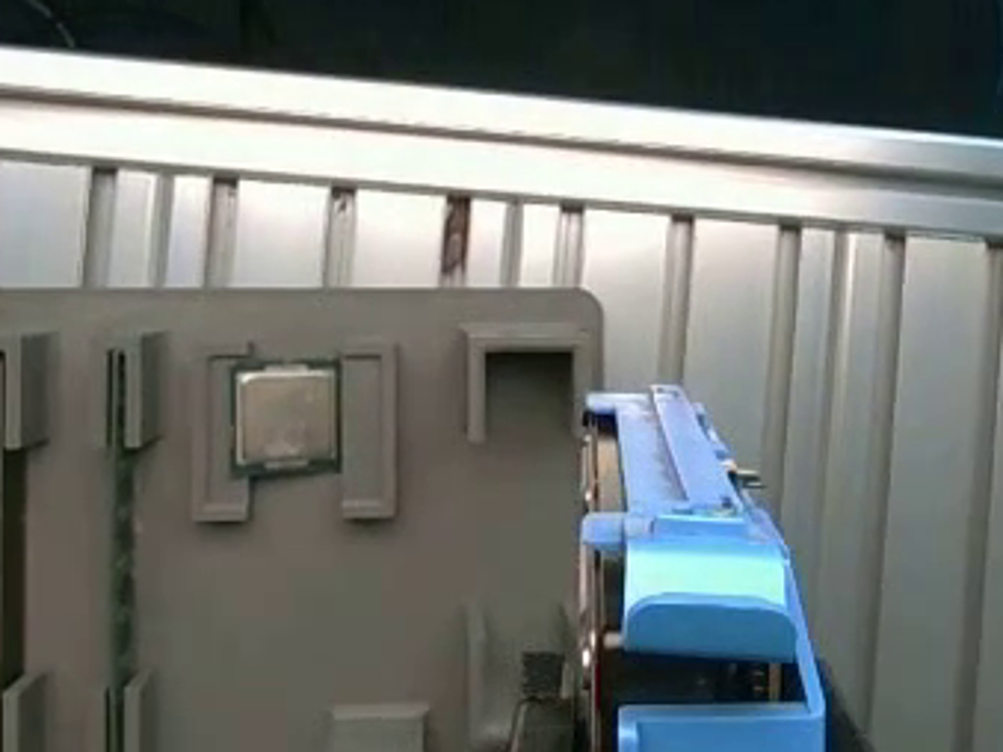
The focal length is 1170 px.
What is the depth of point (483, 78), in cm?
125.7
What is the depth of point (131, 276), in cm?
39.6
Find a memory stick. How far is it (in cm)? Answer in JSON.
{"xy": [122, 549], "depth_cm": 38.3}
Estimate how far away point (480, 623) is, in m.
0.39
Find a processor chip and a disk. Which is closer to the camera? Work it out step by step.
Processor chip: at (285, 413), depth ~ 38.6 cm
Disk: at (711, 709), depth ~ 11.8 cm
Compare the depths: 11.8 < 38.6
Closer: disk
